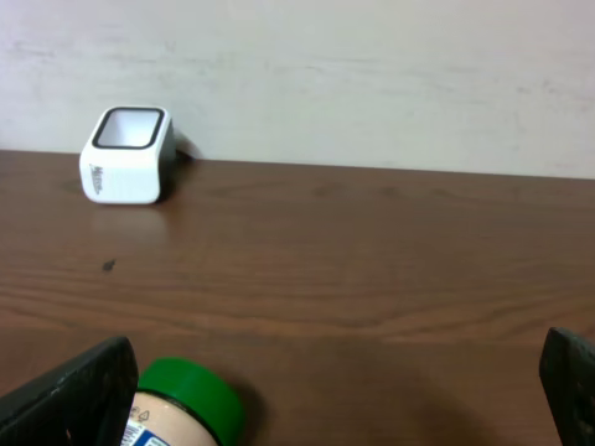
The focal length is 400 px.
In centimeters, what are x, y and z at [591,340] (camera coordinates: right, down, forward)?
(24.3, 9.7, 31.1)

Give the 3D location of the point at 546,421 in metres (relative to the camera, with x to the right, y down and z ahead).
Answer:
(0.166, 0.133, 0.254)

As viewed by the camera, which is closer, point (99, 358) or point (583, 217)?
point (99, 358)

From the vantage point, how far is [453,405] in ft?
0.87

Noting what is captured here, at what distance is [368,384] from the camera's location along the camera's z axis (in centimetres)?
28.2

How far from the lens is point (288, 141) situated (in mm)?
588

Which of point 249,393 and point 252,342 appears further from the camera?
point 252,342

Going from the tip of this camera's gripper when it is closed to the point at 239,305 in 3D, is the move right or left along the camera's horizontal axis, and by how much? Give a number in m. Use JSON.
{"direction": "left", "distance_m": 0.056}

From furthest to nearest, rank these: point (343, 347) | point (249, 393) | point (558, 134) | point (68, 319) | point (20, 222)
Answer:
1. point (558, 134)
2. point (20, 222)
3. point (68, 319)
4. point (343, 347)
5. point (249, 393)

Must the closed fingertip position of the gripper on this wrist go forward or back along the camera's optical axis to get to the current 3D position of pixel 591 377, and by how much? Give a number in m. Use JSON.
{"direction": "back", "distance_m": 0.022}

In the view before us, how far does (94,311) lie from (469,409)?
0.30m

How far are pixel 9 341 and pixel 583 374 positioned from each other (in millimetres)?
370

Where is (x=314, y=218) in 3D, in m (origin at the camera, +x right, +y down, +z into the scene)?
(0.021, -0.005, 0.473)

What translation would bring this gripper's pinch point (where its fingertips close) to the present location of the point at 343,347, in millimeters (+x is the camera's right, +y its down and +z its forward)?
(29, 62, 216)

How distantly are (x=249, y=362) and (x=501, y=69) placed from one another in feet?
1.59

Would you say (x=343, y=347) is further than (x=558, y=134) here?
No

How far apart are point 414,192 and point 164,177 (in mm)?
320

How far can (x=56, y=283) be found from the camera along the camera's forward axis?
1.232 ft

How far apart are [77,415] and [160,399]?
0.14 metres

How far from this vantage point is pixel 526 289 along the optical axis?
36.6 cm

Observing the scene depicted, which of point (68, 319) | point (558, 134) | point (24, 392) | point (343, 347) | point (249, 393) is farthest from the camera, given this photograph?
point (558, 134)

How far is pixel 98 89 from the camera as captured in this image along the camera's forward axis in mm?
572

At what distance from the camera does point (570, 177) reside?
582 millimetres

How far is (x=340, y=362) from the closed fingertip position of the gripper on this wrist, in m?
0.22

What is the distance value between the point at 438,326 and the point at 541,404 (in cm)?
9.0

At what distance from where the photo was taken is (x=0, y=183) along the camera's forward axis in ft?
1.77

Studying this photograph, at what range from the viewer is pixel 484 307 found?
1.132 ft
